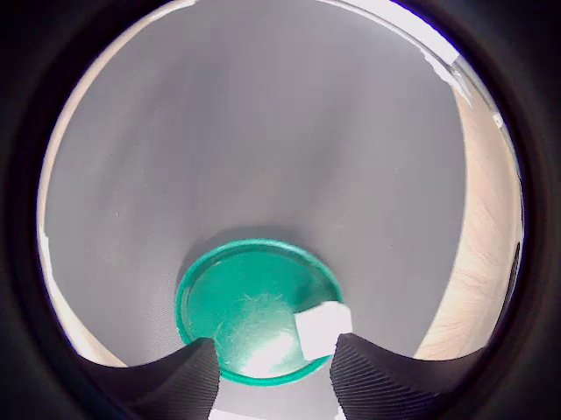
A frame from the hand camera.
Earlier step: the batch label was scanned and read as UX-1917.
1. What distance is there between the spot at (278, 313) and the green lid at (245, 306)? Report lengths in inches.
0.6
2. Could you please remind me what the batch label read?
UX-1917
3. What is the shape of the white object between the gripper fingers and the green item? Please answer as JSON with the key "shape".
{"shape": "square"}
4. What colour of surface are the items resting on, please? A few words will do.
A plain grey surface
5. What's the z-distance of the spot at (301, 278) from the camera? Report lengths in inches.
4.5
6. camera to the green lid at (245, 306) distance pls
Report lengths in inches.
4.4
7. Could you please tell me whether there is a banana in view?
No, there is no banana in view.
8. Let me know whether the spot at (244, 307) is farther from the camera than 10 inches. Return a boolean.
false
